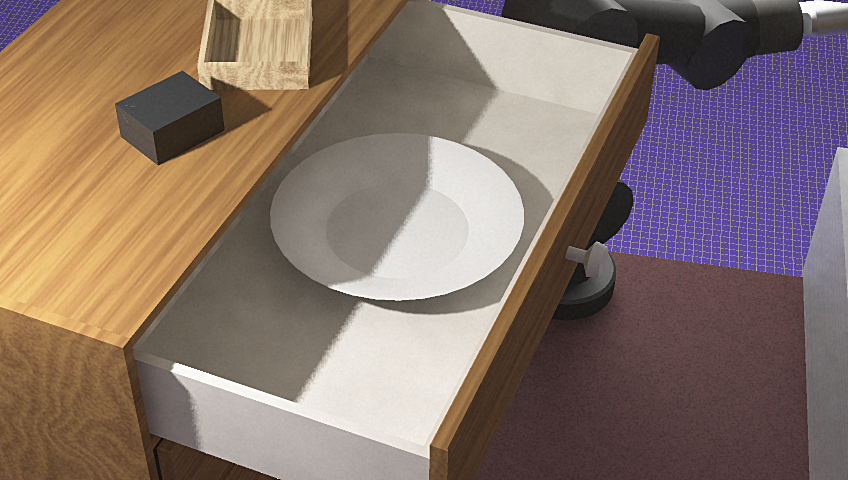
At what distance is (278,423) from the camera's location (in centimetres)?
84.8

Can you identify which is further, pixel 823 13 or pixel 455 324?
pixel 823 13

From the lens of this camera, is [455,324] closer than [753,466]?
Yes

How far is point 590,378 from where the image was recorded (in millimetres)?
1525

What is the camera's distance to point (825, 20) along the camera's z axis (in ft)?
5.181

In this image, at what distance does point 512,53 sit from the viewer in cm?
118.7

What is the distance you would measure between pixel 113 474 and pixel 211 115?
0.893 ft

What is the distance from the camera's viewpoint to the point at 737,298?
1626 millimetres

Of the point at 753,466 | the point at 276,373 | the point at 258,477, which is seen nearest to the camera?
the point at 276,373

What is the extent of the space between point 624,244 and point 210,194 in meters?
2.048

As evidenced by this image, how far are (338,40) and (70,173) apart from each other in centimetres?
25.8

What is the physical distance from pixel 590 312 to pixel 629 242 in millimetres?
1348

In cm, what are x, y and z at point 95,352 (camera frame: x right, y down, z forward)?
(-21.3, 7.3, 85.1)

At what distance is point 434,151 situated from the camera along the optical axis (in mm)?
1121

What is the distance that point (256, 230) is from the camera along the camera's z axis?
1071 mm

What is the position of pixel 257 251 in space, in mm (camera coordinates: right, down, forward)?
(-133, 9, 1052)

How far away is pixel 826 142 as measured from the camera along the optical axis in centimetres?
318.6
